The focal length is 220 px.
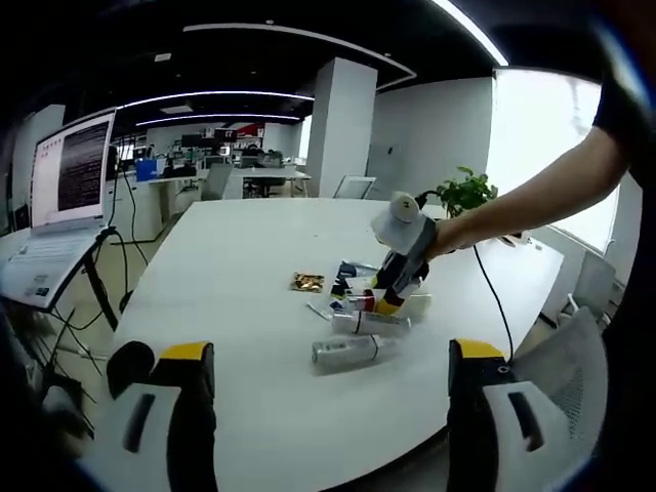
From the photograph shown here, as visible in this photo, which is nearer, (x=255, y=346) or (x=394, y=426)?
(x=394, y=426)

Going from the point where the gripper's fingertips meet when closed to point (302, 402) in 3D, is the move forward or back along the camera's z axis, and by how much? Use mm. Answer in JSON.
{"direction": "forward", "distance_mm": 77}

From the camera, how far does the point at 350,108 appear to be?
8.745 feet

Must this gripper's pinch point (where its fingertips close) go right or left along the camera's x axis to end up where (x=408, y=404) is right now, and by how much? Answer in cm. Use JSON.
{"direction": "right", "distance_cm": 9.6}

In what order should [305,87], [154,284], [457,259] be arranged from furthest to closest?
[305,87]
[457,259]
[154,284]

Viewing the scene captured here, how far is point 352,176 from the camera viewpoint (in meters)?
1.341

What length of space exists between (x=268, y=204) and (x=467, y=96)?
9.804 ft

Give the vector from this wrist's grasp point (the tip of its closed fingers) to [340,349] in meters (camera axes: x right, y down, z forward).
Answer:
(0.013, 0.082, 0.130)

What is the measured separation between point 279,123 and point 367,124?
404.6cm

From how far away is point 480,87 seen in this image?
1.770m

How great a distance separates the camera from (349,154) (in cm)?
298.3

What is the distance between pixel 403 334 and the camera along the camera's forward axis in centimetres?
32.3

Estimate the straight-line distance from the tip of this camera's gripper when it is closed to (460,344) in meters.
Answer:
0.078

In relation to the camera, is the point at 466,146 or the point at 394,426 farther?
the point at 466,146

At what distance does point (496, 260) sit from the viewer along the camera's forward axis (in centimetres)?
67.5

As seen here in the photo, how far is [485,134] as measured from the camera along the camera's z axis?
1944mm

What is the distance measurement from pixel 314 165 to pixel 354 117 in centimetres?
95.3

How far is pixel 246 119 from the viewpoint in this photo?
539.9cm

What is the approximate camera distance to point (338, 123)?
2.711 metres

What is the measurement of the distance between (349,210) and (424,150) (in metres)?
2.595

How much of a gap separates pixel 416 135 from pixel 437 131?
0.415m

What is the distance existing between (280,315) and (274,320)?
16mm

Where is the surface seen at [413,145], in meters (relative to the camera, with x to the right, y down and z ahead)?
(1.301, -1.612, 3.052)

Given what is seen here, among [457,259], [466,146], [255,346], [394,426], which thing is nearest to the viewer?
[394,426]

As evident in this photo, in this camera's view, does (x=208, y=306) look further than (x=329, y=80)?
No

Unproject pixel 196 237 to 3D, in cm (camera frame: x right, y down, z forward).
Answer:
(-42.2, -2.4, 57.4)

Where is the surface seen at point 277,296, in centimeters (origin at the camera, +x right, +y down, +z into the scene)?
(-10.3, 9.6, 38.6)
